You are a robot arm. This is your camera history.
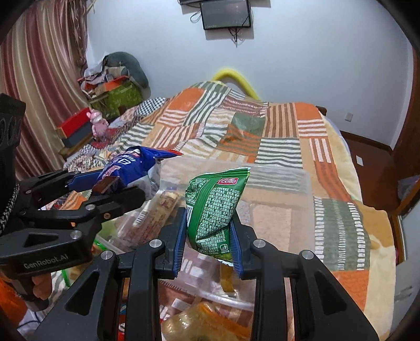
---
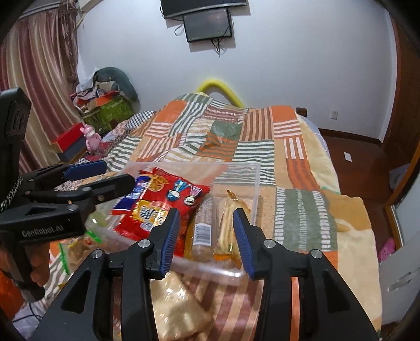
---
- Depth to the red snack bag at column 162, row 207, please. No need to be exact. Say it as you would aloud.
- Twenty centimetres.
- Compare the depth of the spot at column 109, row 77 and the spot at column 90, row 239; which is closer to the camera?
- The spot at column 90, row 239.
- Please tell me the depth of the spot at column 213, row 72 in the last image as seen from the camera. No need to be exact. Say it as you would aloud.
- One hundred twenty-seven centimetres.
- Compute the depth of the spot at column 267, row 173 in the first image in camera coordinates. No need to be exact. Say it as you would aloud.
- Twenty-eight centimetres.
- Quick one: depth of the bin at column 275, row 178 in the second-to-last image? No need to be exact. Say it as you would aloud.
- Twenty-seven centimetres.
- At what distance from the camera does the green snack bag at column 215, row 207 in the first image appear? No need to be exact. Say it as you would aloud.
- Ten centimetres.
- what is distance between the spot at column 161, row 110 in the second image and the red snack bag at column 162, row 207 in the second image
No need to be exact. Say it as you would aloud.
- Sixty-seven centimetres.
